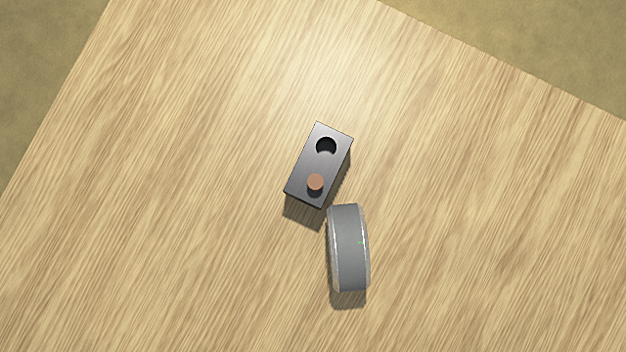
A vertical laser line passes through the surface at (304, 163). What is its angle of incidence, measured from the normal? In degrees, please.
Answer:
0°
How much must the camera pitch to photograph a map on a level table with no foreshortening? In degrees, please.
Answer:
5°
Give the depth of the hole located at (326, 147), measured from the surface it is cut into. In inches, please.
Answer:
1.2 in
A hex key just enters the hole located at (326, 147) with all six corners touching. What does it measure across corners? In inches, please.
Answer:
0.8 in
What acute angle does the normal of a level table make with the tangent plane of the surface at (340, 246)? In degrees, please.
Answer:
87°
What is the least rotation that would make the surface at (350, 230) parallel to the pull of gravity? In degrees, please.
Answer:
67°
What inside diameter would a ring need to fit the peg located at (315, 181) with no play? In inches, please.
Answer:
0.6 in
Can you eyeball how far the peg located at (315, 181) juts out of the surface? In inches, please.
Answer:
0.8 in
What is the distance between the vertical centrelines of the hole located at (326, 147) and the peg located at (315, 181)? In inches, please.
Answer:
1.4 in
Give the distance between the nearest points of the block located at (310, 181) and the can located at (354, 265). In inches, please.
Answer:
0.2 in
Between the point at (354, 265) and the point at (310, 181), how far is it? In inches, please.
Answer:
3.4 in
